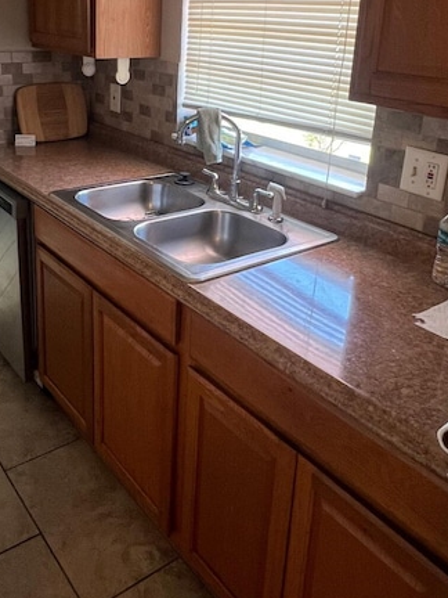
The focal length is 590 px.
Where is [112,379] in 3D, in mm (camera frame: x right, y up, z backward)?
(-340, -233, -1815)

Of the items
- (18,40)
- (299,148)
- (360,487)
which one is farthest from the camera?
(18,40)

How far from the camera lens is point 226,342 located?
1.33 metres

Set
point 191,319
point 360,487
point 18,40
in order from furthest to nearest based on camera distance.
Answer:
point 18,40, point 191,319, point 360,487

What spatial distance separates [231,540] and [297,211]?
929 mm

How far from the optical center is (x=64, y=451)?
2157 mm

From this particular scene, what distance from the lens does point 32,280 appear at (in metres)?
2.17

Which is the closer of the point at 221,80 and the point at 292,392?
the point at 292,392

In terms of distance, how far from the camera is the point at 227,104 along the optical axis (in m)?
2.08

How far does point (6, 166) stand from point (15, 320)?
0.61 m

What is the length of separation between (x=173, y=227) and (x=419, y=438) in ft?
3.61

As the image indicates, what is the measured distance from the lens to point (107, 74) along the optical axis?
2530 mm

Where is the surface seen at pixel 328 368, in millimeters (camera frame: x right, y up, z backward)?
(183, -116, -1117)

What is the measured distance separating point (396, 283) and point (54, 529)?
4.07 ft

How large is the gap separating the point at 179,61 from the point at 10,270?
41.3 inches

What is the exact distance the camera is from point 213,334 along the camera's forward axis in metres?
1.36

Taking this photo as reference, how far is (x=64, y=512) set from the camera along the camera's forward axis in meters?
1.93

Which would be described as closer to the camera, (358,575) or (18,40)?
(358,575)

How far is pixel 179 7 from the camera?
2.11m

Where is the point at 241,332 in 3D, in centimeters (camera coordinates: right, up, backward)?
(3, -6, -125)

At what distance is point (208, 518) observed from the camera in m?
1.58

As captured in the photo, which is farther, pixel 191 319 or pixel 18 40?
pixel 18 40

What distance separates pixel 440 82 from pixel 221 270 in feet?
2.14
